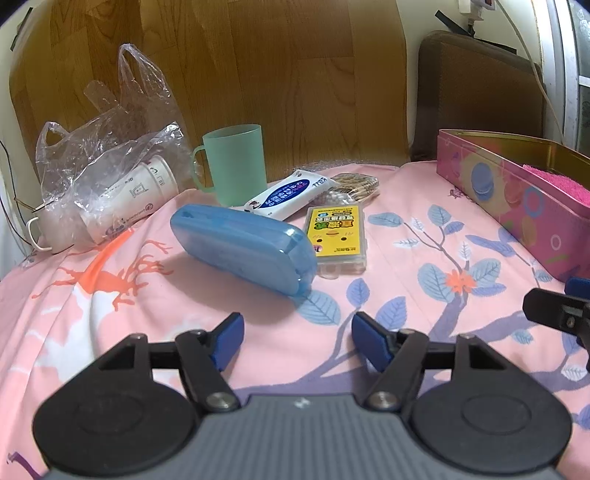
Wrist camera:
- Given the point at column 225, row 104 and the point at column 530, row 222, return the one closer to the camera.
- the point at column 530, row 222
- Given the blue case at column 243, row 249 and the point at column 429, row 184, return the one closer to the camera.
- the blue case at column 243, row 249
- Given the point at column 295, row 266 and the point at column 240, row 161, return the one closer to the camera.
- the point at column 295, row 266
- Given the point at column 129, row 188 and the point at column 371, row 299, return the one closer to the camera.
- the point at column 371, row 299
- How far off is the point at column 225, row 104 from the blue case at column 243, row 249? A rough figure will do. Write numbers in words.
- twelve inches
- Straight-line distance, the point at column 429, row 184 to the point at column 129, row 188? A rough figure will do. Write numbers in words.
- sixteen inches
